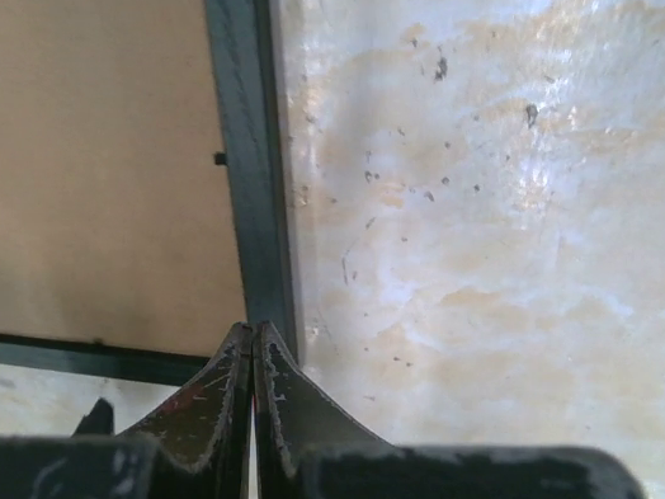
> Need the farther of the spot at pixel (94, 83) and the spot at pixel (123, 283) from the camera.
the spot at pixel (123, 283)
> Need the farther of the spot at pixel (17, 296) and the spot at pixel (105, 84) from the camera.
the spot at pixel (17, 296)
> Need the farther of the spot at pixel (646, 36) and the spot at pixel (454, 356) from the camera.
the spot at pixel (454, 356)
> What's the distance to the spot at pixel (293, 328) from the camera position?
around 22.4cm
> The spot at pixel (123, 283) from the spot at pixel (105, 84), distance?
around 8.5cm
